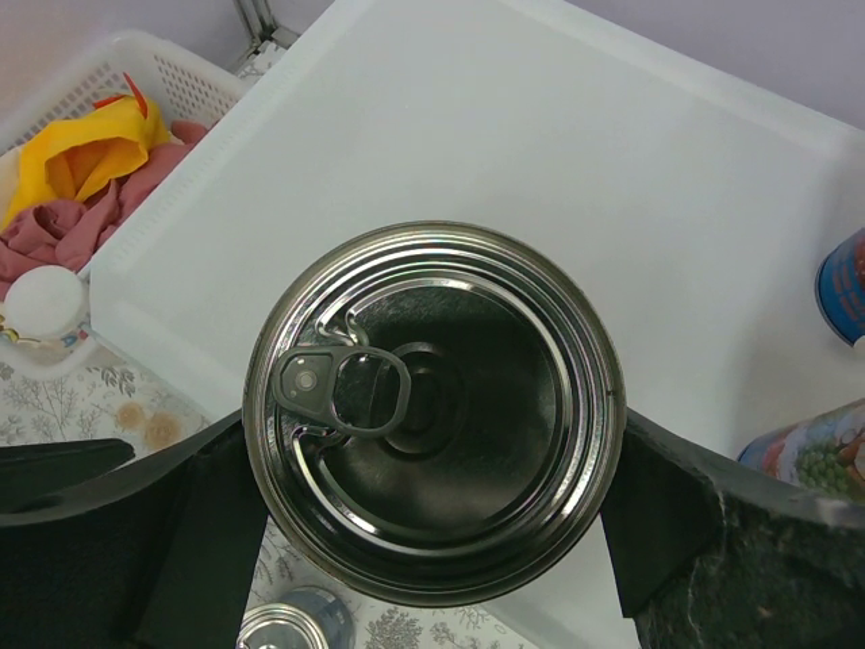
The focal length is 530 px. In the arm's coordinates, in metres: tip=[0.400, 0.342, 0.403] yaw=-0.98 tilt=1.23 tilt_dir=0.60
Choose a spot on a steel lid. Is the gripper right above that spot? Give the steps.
Steel lid: at (446, 507)
Where the gripper would land: (434, 396)
Gap right in the image: about 0.003 m
Gap up in the image: about -0.031 m
Image right, in the arm's axes = (cos(yaw), sin(yaw)) = (cos(-0.98), sin(-0.98)) = (0.557, -0.830)
Image up, in the arm's axes = (-sin(yaw), cos(yaw)) = (0.830, 0.557)
Move = gap right * image right + gap up * image up = 0.003 * (0.557, -0.830) + (-0.031) * (0.830, 0.557) = (-0.024, -0.020) m
Goal = tip + move = (0.400, 0.342) + (-0.024, -0.020) = (0.376, 0.322) m
Distance to move = sqrt((-0.024)^2 + (-0.020)^2) = 0.031 m
Lined up (within 0.02 m)? 0.031 >= 0.02, so no
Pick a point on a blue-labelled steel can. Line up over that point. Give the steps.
Blue-labelled steel can: at (842, 271)
Where the gripper would land: (434, 396)
Gap right in the image: about 0.182 m
Gap up in the image: about 0.073 m
Image right, in the arm's axes = (cos(yaw), sin(yaw)) = (cos(-0.98), sin(-0.98)) = (0.557, -0.830)
Image up, in the arm's axes = (-sin(yaw), cos(yaw)) = (0.830, 0.557)
Move = gap right * image right + gap up * image up = 0.182 * (0.557, -0.830) + 0.073 * (0.830, 0.557) = (0.162, -0.110) m
Goal = tip + move = (0.400, 0.342) + (0.162, -0.110) = (0.562, 0.232) m
Distance to move = sqrt(0.162^2 + (-0.110)^2) = 0.196 m
Lined up to begin with (within 0.02 m)? 0.196 >= 0.02, so no
